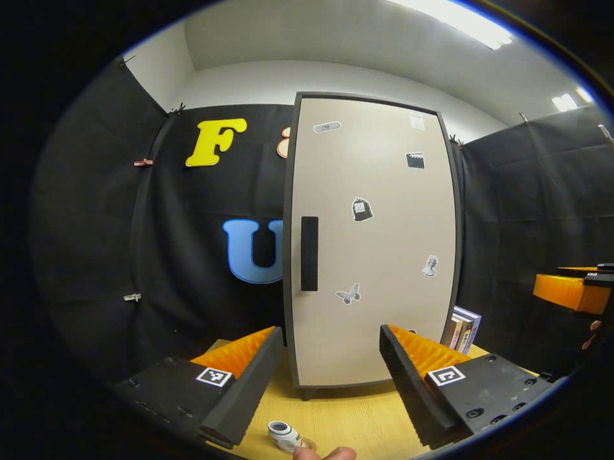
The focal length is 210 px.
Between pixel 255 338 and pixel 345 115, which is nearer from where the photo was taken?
pixel 255 338

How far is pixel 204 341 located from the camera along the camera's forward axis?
0.765 metres

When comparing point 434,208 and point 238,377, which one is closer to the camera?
point 238,377

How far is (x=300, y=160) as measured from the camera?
1.321 ft

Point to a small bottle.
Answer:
(284, 436)

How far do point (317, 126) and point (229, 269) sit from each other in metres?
0.695

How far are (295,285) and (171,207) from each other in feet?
2.524

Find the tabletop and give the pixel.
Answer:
(344, 415)

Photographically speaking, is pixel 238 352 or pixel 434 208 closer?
pixel 238 352

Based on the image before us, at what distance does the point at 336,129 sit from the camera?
1.325 ft

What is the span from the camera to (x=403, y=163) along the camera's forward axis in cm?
38.8

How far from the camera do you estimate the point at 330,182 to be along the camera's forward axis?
0.396m

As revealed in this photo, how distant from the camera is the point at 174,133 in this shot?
825mm

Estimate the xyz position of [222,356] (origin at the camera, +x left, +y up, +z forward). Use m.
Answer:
(0.053, -0.083, 0.091)

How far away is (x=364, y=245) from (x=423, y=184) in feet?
0.659

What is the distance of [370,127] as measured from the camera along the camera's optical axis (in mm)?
399

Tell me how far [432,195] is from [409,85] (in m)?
1.409

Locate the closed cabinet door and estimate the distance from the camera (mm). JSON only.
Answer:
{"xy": [373, 243], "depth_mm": 383}

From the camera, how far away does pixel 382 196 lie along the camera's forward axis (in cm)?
38.7

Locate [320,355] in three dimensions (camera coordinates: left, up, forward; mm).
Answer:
(-21, -319, 377)
